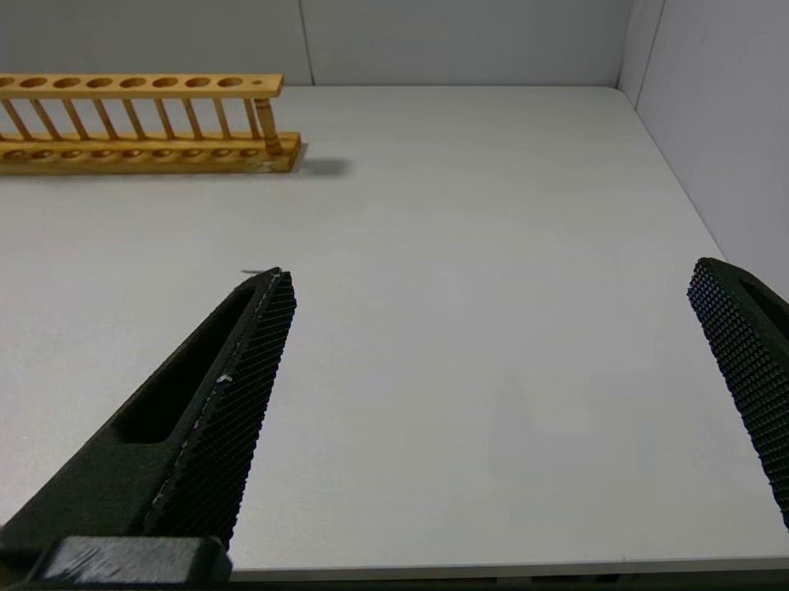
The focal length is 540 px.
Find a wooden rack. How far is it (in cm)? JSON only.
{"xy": [80, 150], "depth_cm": 53.4}
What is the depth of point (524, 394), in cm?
34.8
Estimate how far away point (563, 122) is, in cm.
69.4
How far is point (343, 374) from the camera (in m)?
0.34
